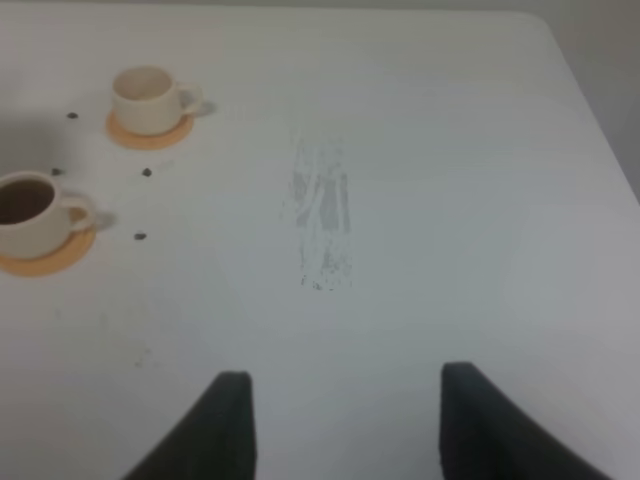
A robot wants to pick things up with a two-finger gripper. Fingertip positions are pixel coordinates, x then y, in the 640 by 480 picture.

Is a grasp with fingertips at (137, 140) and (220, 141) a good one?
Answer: No

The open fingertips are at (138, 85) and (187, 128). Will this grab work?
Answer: Yes

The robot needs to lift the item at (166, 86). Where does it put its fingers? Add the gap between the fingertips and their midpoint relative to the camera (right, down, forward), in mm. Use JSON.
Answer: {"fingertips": [[119, 134], [204, 92]], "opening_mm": 89, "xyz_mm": [-138, -112, 532]}

